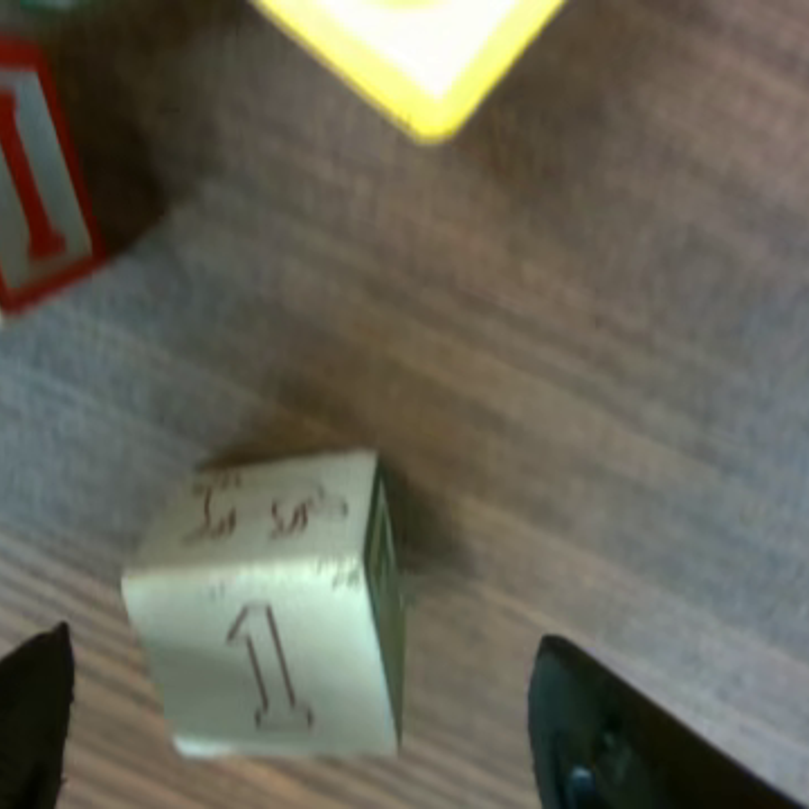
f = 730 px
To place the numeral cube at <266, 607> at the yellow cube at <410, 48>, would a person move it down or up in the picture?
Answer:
up
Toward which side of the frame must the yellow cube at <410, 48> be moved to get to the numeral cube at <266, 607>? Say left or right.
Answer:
left
